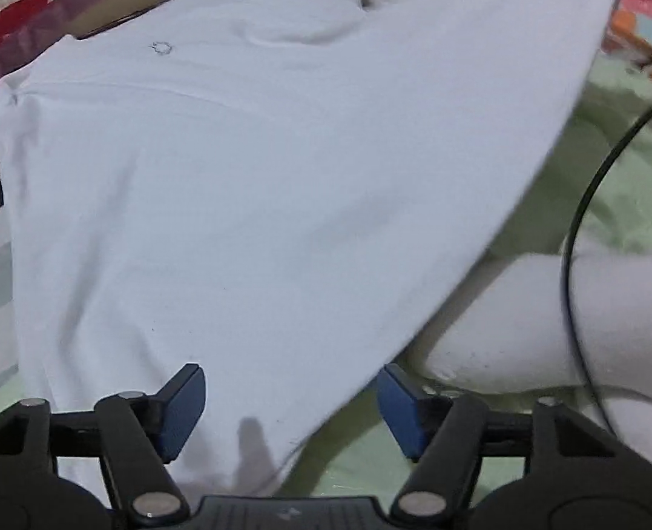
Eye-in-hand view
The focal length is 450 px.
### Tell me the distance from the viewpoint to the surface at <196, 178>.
12.7in

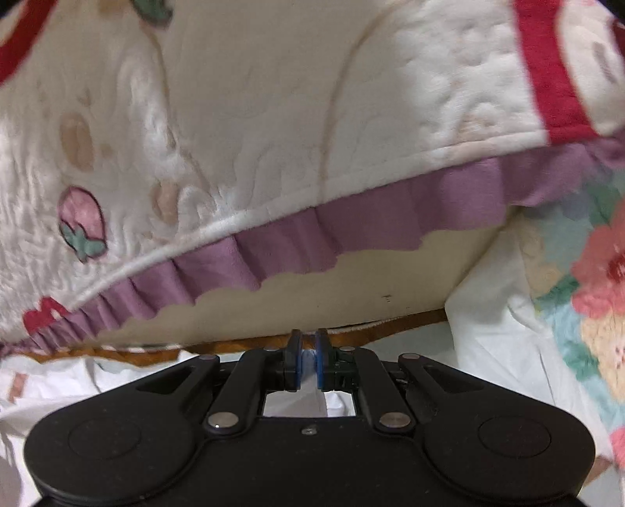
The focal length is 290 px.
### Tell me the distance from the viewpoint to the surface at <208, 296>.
9.6in

